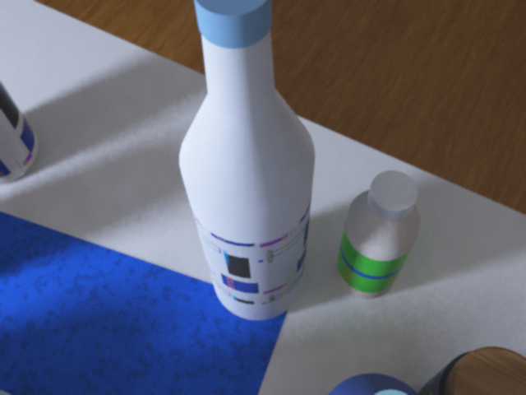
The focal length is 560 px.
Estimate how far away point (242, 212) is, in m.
0.296
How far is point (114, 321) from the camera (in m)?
0.462
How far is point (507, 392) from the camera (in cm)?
33.2
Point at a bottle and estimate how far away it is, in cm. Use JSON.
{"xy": [378, 235], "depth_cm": 37.7}
